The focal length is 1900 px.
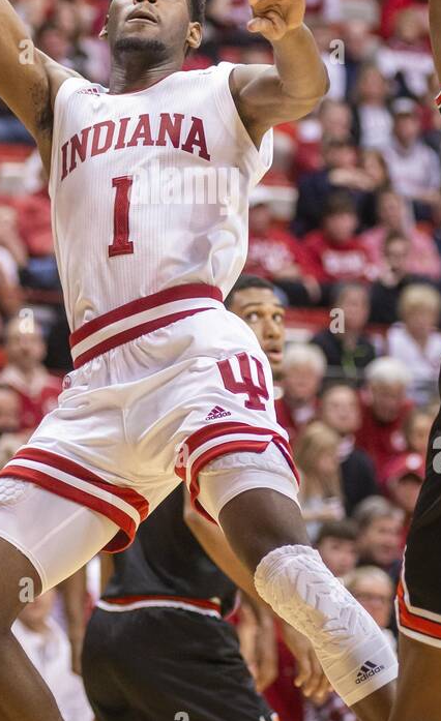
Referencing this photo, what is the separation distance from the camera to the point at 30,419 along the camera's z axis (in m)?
10.3

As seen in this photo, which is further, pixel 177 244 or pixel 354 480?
pixel 354 480

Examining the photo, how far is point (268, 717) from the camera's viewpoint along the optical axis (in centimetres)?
639

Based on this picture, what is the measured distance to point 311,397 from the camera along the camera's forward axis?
426 inches

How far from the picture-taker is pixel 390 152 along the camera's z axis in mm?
14082

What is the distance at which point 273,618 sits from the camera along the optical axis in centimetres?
820

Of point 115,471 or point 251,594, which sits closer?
point 115,471

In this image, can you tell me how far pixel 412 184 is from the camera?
46.4 feet

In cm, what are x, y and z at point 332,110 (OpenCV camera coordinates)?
(81, -181, 1370)

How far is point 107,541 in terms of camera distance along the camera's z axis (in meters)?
5.24

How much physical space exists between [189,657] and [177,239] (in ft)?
5.44

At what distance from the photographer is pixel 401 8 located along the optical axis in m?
16.2

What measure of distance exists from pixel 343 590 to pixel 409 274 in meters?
8.07

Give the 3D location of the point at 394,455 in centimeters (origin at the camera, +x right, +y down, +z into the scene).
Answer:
(99, 54, 1089)

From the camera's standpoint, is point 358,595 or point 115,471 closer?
point 115,471

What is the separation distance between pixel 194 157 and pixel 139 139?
0.58 ft

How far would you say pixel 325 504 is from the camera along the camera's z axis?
989 cm

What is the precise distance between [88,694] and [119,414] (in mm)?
1706

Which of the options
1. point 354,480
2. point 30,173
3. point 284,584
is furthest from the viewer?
point 30,173

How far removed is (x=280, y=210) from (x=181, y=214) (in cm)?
861

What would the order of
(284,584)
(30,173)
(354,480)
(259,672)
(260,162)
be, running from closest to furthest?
(284,584) → (260,162) → (259,672) → (354,480) → (30,173)

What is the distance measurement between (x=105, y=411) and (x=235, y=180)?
78 centimetres

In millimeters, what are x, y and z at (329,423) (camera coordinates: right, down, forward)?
(608, 350, 10661)
